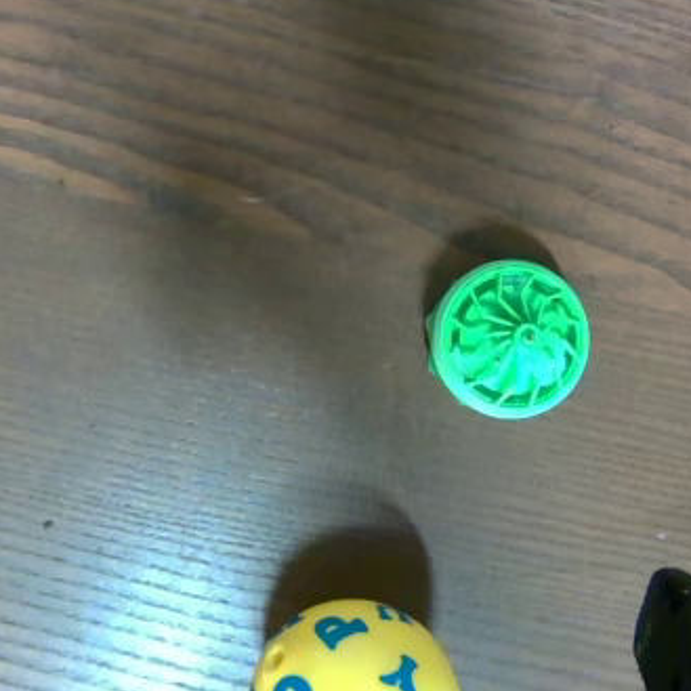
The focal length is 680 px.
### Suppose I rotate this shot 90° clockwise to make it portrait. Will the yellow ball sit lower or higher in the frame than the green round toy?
higher

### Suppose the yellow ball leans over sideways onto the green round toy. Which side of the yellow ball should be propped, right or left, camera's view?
right

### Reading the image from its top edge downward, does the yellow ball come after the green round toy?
yes

